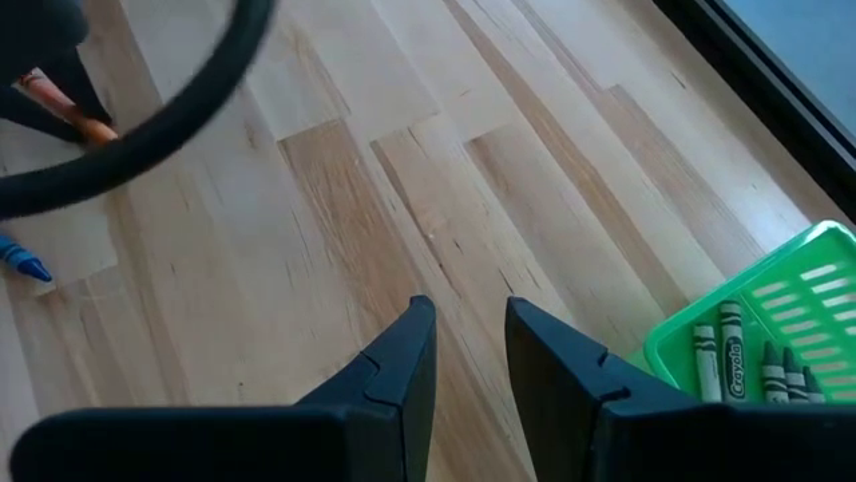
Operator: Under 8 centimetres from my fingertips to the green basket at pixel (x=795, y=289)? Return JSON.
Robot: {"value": false}
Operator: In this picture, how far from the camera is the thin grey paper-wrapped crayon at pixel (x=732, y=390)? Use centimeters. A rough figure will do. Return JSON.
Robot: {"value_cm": 20}
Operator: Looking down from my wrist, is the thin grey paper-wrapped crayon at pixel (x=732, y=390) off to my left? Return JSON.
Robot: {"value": false}
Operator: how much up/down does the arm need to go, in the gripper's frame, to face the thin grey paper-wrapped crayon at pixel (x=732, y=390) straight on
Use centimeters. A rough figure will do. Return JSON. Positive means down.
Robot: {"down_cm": 8}
